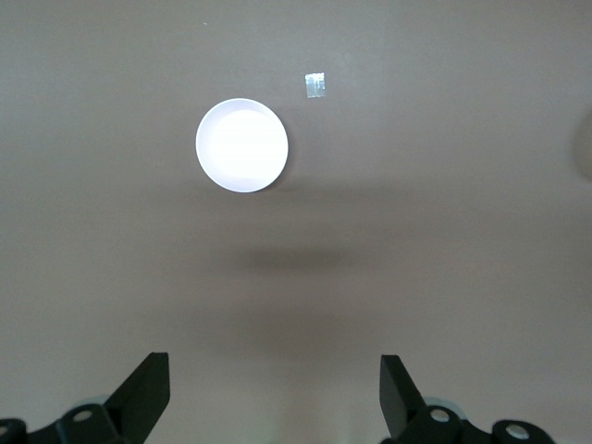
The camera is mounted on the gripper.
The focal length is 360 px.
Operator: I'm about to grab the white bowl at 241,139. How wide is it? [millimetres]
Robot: 122mm
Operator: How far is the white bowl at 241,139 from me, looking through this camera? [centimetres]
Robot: 49.1cm
